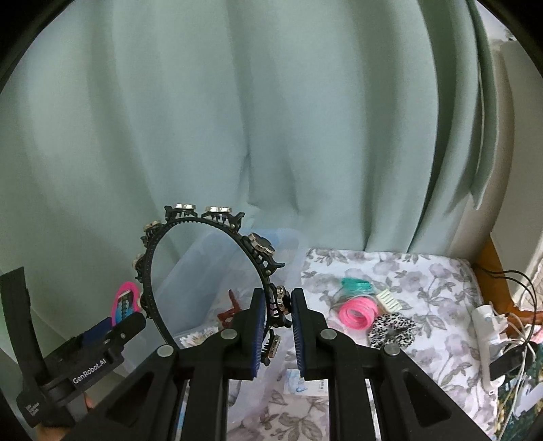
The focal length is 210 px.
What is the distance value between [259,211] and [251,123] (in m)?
0.24

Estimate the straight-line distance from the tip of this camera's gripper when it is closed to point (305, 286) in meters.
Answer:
0.33

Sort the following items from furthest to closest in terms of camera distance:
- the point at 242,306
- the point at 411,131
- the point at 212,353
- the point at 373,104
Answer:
the point at 242,306, the point at 373,104, the point at 411,131, the point at 212,353

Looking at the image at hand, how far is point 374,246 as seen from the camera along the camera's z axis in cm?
44.5

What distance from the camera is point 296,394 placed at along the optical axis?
0.27 meters

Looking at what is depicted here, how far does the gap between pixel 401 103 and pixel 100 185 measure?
0.48m

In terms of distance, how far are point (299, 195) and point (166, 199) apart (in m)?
0.29

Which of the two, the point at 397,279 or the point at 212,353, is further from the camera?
the point at 397,279

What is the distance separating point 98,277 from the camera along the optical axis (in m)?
0.26

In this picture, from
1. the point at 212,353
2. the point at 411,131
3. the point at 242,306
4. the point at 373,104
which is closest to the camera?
the point at 212,353

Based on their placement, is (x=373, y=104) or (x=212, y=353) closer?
(x=212, y=353)

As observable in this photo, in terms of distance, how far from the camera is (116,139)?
0.26 m

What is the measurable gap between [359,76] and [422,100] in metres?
0.11

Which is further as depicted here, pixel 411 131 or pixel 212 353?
pixel 411 131

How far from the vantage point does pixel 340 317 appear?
0.35 meters

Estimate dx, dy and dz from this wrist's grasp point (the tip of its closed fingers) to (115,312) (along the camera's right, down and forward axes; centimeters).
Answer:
(-19.8, 5.3, 5.9)

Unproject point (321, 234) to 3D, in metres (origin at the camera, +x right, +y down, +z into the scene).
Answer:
(0.106, -0.011, 0.478)

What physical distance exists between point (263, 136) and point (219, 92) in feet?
0.41

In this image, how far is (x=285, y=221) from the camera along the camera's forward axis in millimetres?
490

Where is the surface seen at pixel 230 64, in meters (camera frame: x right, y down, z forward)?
(-0.080, -0.310, 0.269)

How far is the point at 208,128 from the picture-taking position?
0.34 meters

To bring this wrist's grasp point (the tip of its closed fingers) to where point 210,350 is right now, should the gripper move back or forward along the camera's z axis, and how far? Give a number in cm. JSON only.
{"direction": "back", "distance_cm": 6.2}

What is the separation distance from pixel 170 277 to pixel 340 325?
1.037 feet

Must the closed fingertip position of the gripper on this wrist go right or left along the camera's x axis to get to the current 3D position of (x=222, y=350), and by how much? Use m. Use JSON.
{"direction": "left", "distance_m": 0.021}

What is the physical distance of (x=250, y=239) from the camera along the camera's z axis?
4.84 inches

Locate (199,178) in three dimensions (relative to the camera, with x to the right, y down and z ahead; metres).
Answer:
(-0.153, -0.123, 0.389)

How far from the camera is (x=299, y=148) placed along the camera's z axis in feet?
1.09
